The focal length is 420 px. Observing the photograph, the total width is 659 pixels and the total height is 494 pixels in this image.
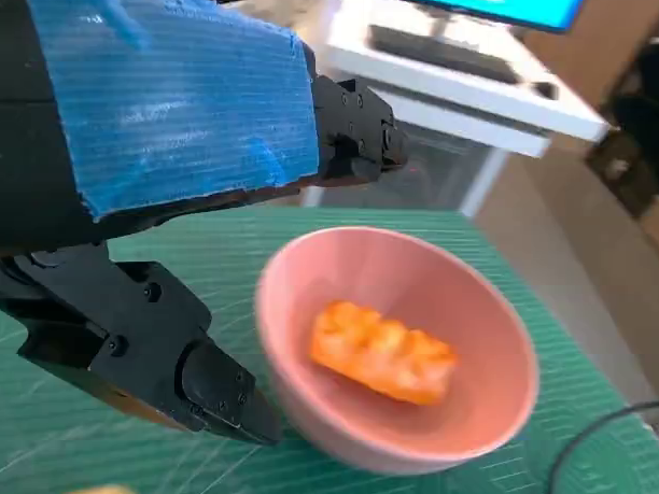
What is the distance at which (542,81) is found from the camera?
1162mm

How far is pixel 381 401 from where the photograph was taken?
12.38 inches

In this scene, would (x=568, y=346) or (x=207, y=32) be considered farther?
(x=568, y=346)

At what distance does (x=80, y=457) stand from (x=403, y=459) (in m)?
0.199

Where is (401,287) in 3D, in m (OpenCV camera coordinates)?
(0.066, 0.038, 0.390)

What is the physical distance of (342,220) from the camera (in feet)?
1.757

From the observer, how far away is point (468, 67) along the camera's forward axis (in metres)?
1.099

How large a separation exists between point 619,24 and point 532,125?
6.983 ft

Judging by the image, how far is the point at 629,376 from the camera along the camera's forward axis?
1584 millimetres

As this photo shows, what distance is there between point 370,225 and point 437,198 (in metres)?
0.869

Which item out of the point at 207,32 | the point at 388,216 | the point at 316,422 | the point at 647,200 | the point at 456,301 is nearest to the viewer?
the point at 207,32

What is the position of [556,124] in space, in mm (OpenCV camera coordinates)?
(571, -309, 1069)

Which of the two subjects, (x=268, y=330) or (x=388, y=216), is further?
(x=388, y=216)

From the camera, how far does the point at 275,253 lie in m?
0.454

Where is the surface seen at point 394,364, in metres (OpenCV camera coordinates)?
(0.046, 0.083, 0.300)

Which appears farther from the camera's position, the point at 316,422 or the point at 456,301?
the point at 456,301

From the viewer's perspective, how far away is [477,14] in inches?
43.41

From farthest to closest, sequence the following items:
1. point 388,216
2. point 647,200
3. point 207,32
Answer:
point 647,200, point 388,216, point 207,32

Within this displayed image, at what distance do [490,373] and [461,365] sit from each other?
0.104 ft

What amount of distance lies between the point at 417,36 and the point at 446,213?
2.439 feet

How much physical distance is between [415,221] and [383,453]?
15.61 inches

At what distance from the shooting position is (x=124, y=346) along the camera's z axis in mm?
77

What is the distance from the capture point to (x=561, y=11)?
3.581ft
